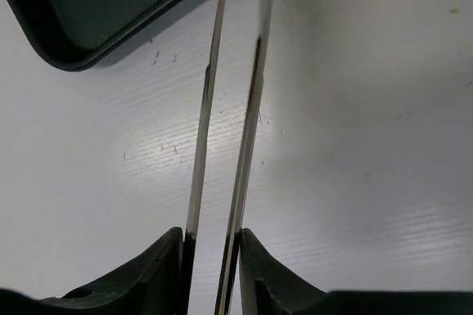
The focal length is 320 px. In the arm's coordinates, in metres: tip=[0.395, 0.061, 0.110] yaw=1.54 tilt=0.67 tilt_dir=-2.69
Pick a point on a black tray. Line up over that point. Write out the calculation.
Black tray: at (72, 33)
Where the gripper would land: (258, 186)
Error right in the picture ≈ -0.145 m
Error up in the picture ≈ 0.109 m
Picture right, in the arm's axes = (cos(yaw), sin(yaw)) = (cos(1.54), sin(1.54)) = (0.031, 1.000)
Picture up, in the arm's axes = (-sin(yaw), cos(yaw)) = (-1.000, 0.031)
Move = error right × picture right + error up × picture up = -0.145 × (0.031, 1.000) + 0.109 × (-1.000, 0.031) = (-0.113, -0.142) m
New position = tip + move = (0.395, 0.061) + (-0.113, -0.142) = (0.282, -0.081) m
Distance to move = √((-0.113)² + (-0.142)²) = 0.181 m
Lined up already (within 0.02 m)? 0.181 ≥ 0.02, so no
